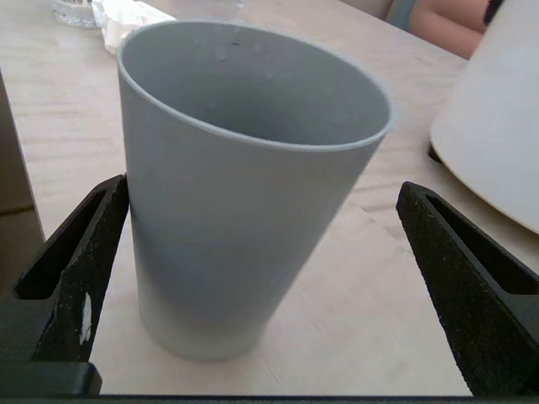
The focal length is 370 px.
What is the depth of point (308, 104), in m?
0.140
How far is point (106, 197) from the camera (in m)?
0.115
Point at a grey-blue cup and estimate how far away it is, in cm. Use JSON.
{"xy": [257, 115], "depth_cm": 15.3}
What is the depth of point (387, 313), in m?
0.191
